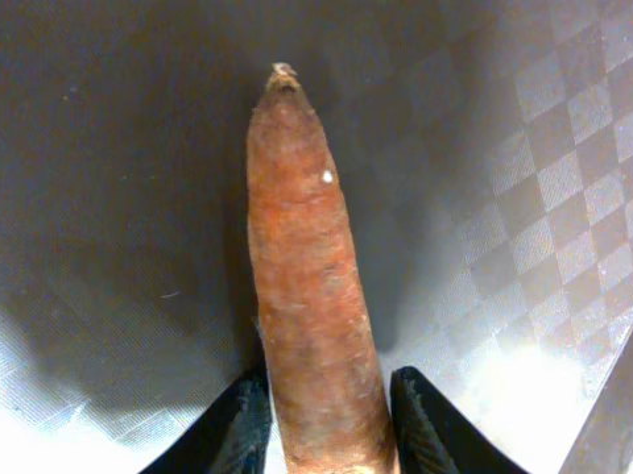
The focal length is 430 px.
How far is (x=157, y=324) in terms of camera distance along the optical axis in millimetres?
84

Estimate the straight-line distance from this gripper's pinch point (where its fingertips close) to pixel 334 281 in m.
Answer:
0.031

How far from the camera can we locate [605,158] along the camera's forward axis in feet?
0.352

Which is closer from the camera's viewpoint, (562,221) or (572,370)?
(562,221)

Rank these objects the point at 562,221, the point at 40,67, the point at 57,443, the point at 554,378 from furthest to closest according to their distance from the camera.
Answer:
the point at 554,378 > the point at 562,221 > the point at 57,443 > the point at 40,67

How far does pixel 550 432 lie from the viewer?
0.455 feet

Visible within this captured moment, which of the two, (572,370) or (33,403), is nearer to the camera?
(33,403)

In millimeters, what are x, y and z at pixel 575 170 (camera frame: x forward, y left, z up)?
(105, -65, 17)

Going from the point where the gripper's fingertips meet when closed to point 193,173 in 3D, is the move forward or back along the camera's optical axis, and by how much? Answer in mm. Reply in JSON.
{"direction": "back", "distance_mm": 18}

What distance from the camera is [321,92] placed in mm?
80

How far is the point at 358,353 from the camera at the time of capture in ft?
0.267

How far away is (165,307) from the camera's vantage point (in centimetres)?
8.4

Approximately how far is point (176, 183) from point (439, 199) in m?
0.056

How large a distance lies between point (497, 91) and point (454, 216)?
0.029m

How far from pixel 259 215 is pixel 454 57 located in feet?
0.168

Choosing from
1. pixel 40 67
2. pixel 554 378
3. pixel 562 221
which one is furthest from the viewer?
pixel 554 378

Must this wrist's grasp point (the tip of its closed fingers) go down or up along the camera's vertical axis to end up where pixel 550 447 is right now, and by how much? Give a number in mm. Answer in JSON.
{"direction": "down", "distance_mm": 37}

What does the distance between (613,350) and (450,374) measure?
0.207ft

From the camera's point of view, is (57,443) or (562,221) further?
(562,221)

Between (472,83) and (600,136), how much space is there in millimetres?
42

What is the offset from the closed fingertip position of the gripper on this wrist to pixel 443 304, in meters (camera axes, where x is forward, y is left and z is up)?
(0.011, -0.031, 0.017)

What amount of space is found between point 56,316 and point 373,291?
6.4 centimetres

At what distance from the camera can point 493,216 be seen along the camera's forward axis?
0.335 feet

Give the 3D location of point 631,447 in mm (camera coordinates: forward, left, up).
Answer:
(144, -109, -73)

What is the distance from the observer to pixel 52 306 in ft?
0.254

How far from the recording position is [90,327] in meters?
0.081

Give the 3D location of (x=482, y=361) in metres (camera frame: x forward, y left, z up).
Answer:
(0.117, -0.046, -0.034)
